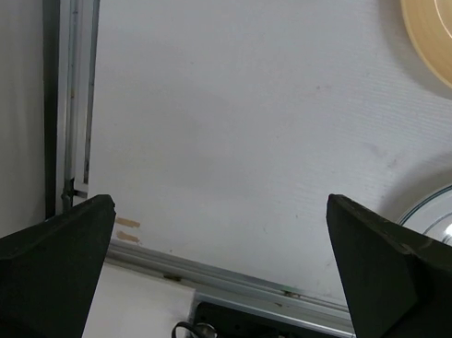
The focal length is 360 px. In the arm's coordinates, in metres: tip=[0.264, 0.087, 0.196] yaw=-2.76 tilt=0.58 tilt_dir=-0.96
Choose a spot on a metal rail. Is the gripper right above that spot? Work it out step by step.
Metal rail: pixel (238, 282)
Where the gripper would land: (255, 114)
Gap right in the picture ≈ -0.018 m
Gap up in the picture ≈ -0.187 m
Picture right, in the arm's axes = (cos(yaw), sin(yaw)) = (cos(-2.76), sin(-2.76)) = (-0.928, -0.372)
Picture up, in the arm's axes = (-sin(yaw), cos(yaw)) = (0.372, -0.928)
Move = gap right × picture right + gap up × picture up = -0.018 × (-0.928, -0.372) + (-0.187) × (0.372, -0.928) = (-0.053, 0.180) m
Goal = tip + move = (0.264, 0.087) + (-0.053, 0.180) = (0.211, 0.267) m
Length of the move = √((-0.053)² + 0.180²) = 0.188 m
Lined up (within 0.02 m)? 0.188 ≥ 0.02, so no
